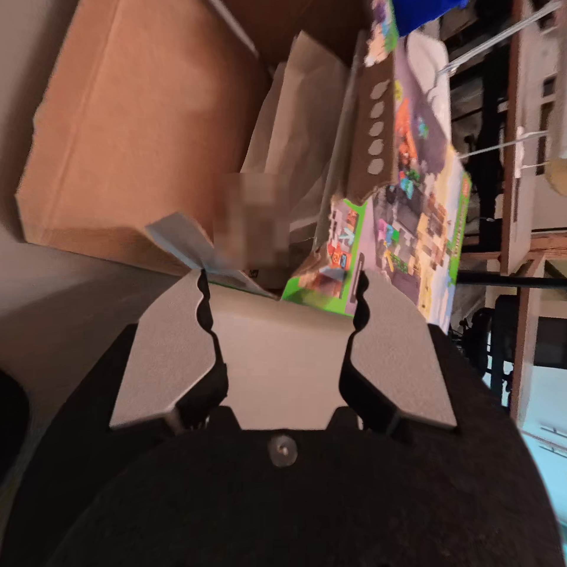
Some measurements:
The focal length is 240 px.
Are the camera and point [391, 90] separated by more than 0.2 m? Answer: No.
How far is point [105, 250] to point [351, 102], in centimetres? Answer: Looks like 17.7 cm.
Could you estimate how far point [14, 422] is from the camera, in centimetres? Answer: Looks like 11.7 cm.
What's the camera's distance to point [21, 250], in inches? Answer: Close to 4.7 in.
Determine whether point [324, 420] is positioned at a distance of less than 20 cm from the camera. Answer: No.
